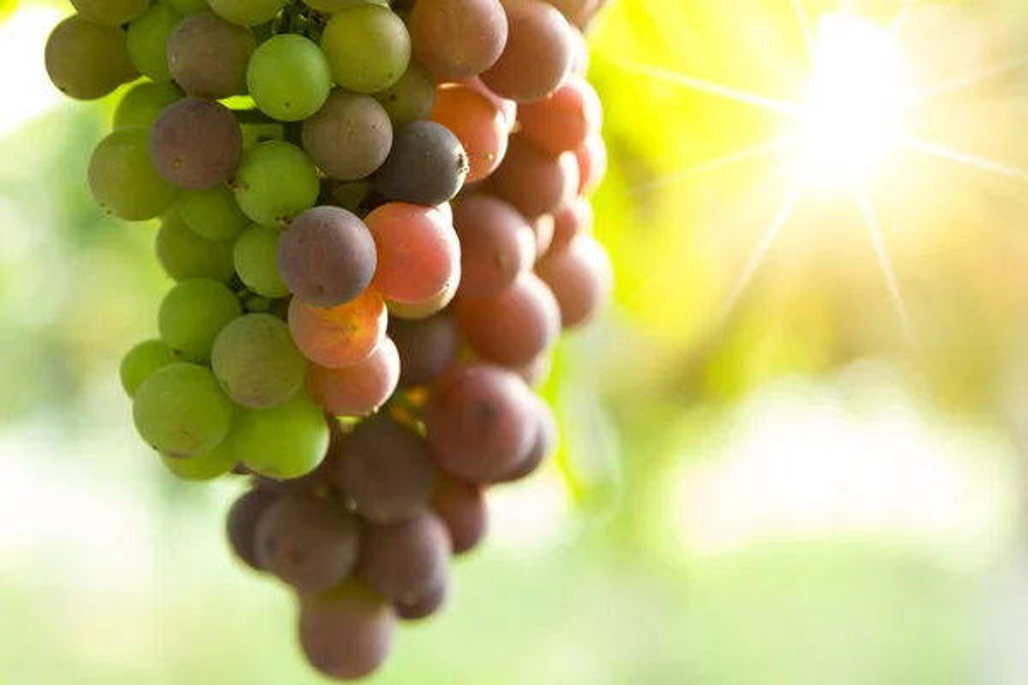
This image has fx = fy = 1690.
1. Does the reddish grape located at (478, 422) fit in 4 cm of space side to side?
yes
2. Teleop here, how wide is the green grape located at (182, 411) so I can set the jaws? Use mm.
14 mm
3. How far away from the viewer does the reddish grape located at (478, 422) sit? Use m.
0.269 m
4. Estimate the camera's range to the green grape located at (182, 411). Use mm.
238 mm
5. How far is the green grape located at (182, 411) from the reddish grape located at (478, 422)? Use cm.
5.1 cm
